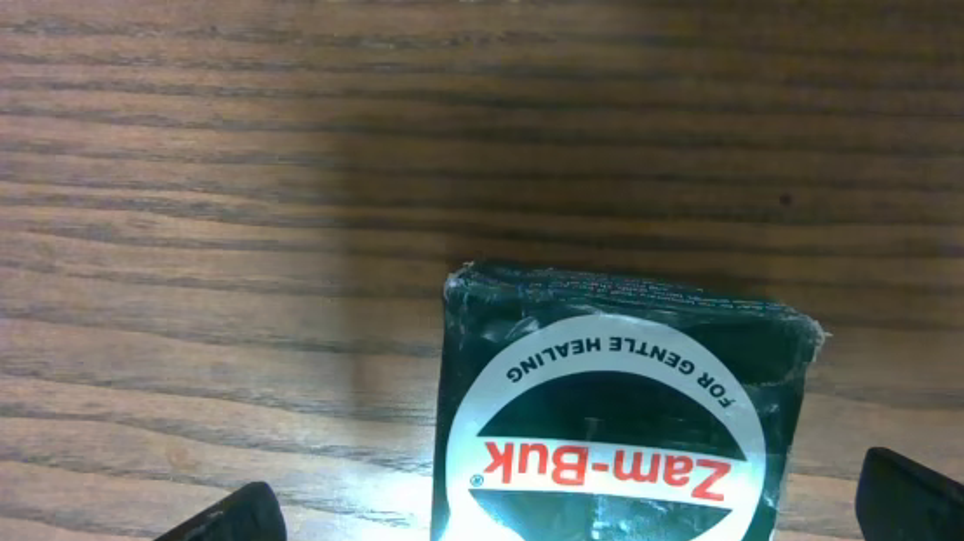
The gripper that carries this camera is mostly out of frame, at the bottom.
how far ahead along the gripper direction is the packet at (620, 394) Answer: Looks like 0.9cm.
Could you tell me how far to the left or right the packet is from the fingers? Answer: 1.2cm to the right, approximately.
Tell me whether the hand should shift up or down, as the wrist camera sees it, to point at the packet. Answer: Up.
